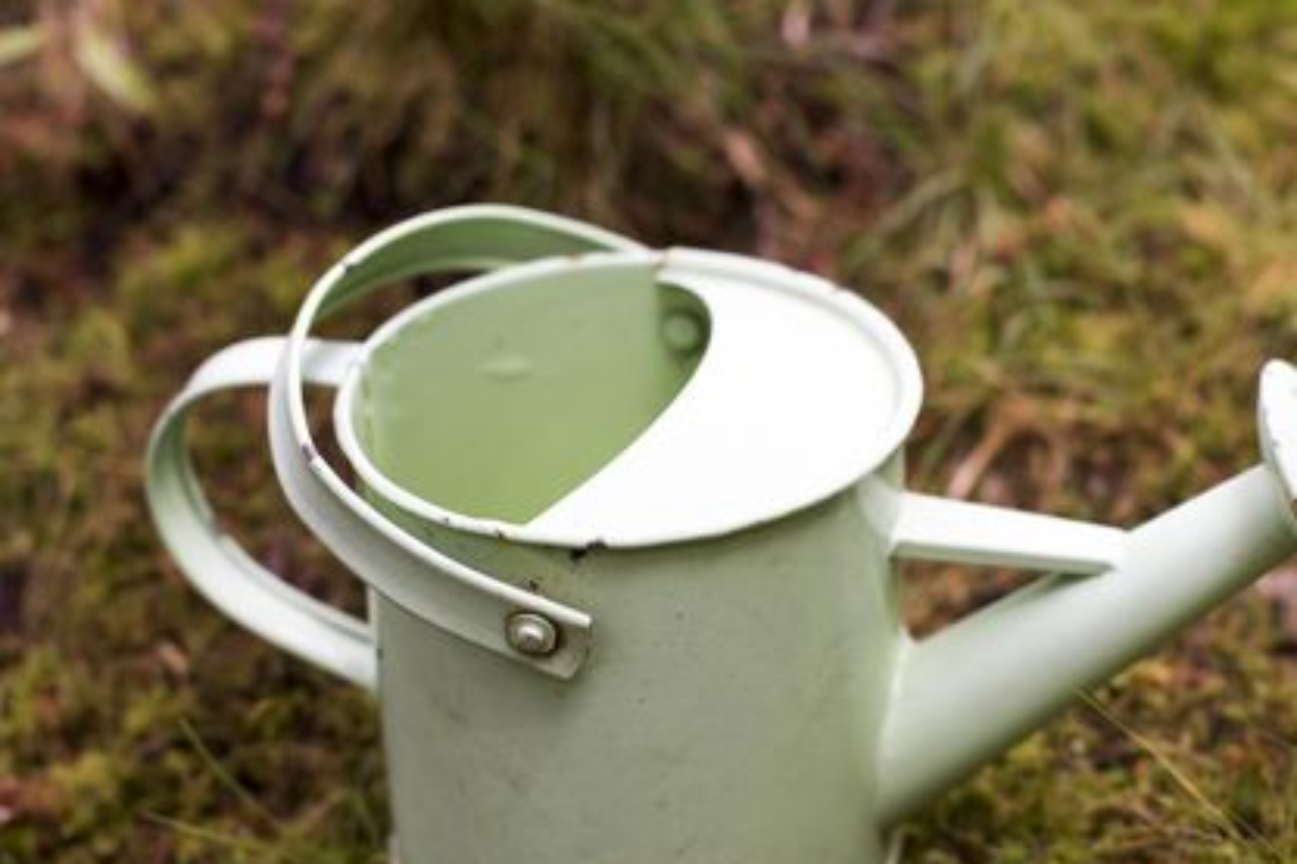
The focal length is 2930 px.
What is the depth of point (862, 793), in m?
0.784
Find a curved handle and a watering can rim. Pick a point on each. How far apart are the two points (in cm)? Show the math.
Curved handle: at (375, 531), depth ≈ 70.2 cm
Watering can rim: at (709, 509), depth ≈ 71.7 cm
Difference across the image ≈ 8.0 cm
Depth difference = 71.7 − 70.2 = 1.5 cm
Distance = √(difference across the image² + depth difference²) = √(8.0² + 1.5²) = 8.1 cm
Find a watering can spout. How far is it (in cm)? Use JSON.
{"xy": [1136, 600], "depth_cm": 74.3}
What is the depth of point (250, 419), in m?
1.022
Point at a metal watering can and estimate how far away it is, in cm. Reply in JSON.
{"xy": [690, 591], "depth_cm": 71.5}
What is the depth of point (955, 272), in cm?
104.7
